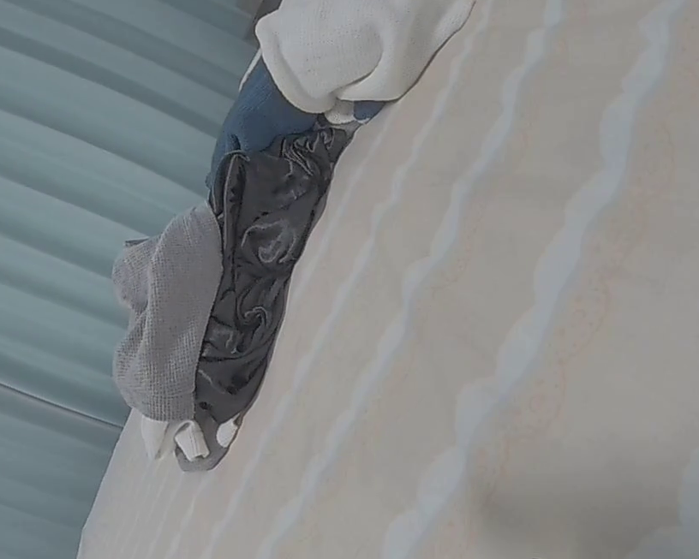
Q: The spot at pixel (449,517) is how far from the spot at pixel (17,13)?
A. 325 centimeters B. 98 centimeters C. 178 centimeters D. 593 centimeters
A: C.
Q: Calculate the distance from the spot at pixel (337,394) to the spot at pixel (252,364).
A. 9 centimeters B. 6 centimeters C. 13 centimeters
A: C.
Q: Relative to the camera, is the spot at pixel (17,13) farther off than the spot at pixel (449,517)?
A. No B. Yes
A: B.
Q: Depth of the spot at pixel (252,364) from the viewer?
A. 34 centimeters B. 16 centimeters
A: A.
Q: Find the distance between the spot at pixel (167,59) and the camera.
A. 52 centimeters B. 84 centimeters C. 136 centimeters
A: C.
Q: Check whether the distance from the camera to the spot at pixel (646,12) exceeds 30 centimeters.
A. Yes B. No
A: B.
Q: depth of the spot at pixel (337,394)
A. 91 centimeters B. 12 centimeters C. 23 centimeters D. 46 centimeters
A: C.
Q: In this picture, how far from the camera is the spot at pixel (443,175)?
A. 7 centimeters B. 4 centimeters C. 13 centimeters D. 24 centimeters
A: D.
